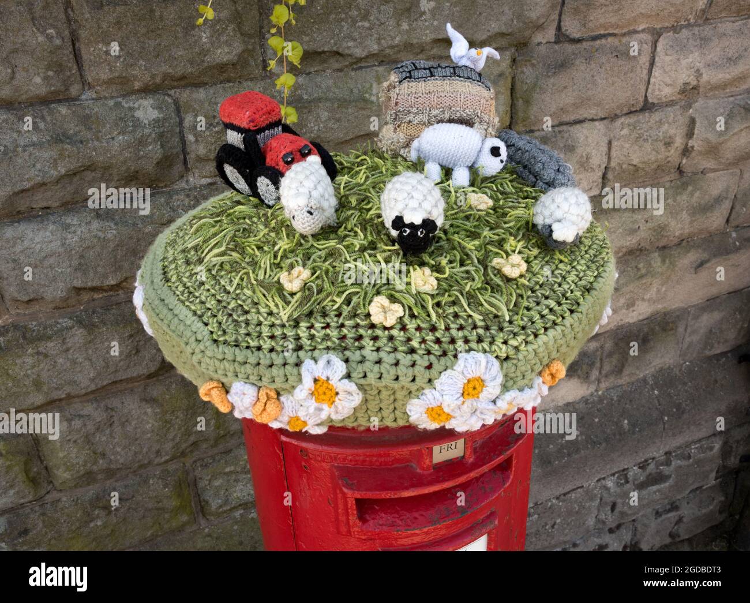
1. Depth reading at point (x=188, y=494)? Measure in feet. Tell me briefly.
Around 6.3 ft.
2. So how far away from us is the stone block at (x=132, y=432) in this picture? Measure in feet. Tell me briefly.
It's 5.8 ft away.
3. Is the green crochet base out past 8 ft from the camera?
No.
